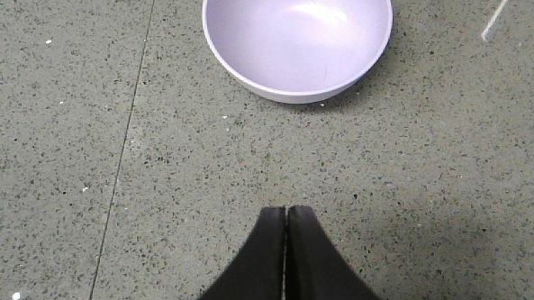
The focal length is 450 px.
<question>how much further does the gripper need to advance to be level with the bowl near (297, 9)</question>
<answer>27.1 cm.</answer>
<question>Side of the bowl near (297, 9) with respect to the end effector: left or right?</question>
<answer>Right.</answer>
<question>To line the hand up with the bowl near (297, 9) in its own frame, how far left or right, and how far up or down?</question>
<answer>Right by 1.0 cm; up by 3.0 cm.</answer>
